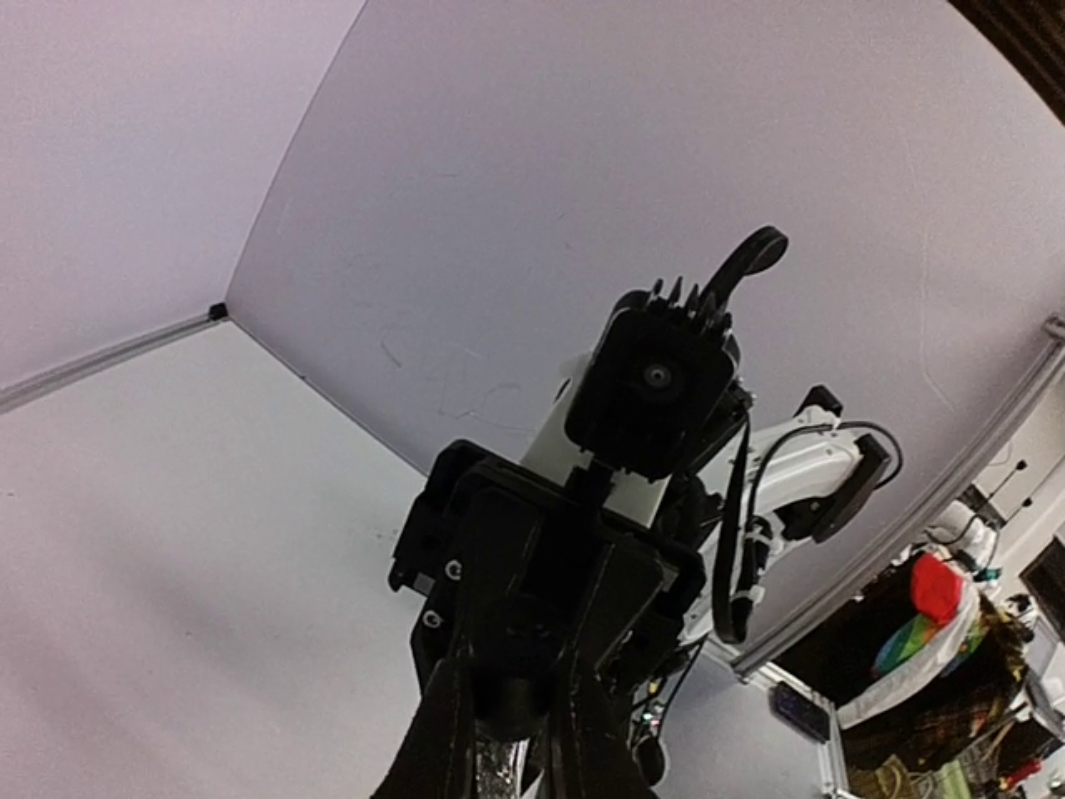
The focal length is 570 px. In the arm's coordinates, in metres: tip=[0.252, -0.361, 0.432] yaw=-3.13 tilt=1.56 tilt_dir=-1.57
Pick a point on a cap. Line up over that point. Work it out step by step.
Cap: pixel (515, 691)
Where the gripper would land: below the image
Gap right in the image ≈ -0.004 m
Gap up in the image ≈ -0.009 m (measured parallel to the ground, though from here the point appears above the landing spot)
Image right, in the arm's axes = (cos(yaw), sin(yaw)) = (cos(-3.13), sin(-3.13)) = (-1.000, -0.012)
Image up, in the arm's axes = (-sin(yaw), cos(yaw)) = (0.012, -1.000)
Move = gap right × image right + gap up × image up = -0.004 × (-1.000, -0.012) + (-0.009) × (0.012, -1.000) = (0.004, 0.009) m
New position = tip + move = (0.252, -0.361) + (0.004, 0.009) = (0.256, -0.352) m
Distance to move = √(0.004² + 0.009²) = 0.010 m
Already lined up (within 0.02 m)? 0.010 < 0.02, so yes
